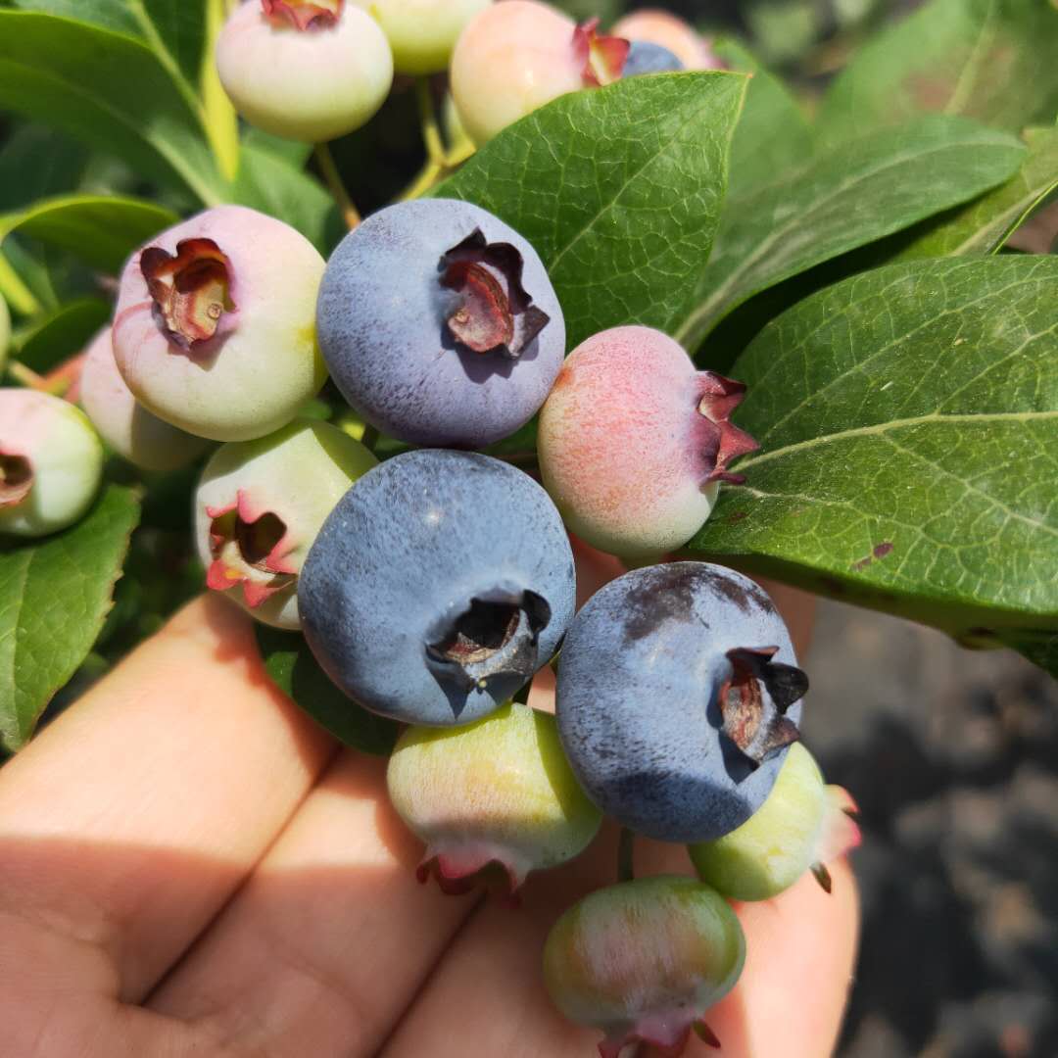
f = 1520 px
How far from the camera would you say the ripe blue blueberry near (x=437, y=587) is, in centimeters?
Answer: 9.6
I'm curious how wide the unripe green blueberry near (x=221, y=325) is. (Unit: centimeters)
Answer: 1.6
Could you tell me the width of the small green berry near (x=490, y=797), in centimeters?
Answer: 1.5
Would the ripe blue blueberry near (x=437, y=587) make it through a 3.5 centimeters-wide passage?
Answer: yes
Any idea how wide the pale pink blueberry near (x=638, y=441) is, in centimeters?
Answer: 1.5
